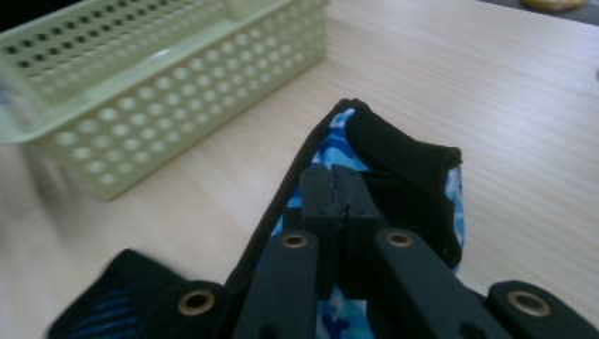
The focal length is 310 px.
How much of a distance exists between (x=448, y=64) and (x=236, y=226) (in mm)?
263

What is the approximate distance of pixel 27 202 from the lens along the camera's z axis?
10.49 inches

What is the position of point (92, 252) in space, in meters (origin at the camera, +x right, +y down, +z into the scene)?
(-0.153, 0.062, 0.226)

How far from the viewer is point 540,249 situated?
0.185 meters

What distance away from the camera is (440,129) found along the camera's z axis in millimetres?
258

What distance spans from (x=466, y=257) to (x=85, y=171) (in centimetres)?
26.9

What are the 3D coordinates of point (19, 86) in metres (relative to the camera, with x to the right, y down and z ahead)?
(-0.278, -0.082, 0.303)

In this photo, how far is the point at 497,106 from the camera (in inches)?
10.44

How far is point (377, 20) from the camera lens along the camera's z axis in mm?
384

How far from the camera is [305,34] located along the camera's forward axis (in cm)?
30.2

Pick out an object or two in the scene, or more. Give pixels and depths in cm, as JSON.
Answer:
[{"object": "glove", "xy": [406, 160], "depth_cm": 11.6}]

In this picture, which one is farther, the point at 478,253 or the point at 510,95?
the point at 510,95

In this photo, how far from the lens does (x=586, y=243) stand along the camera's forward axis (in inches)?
7.26

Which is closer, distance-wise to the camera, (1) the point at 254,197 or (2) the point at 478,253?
(2) the point at 478,253

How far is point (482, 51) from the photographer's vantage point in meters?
0.317

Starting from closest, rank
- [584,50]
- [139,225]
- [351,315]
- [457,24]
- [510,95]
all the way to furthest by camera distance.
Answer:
[351,315] → [139,225] → [510,95] → [584,50] → [457,24]

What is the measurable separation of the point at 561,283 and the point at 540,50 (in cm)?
24.7

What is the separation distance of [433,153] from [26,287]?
0.277 metres
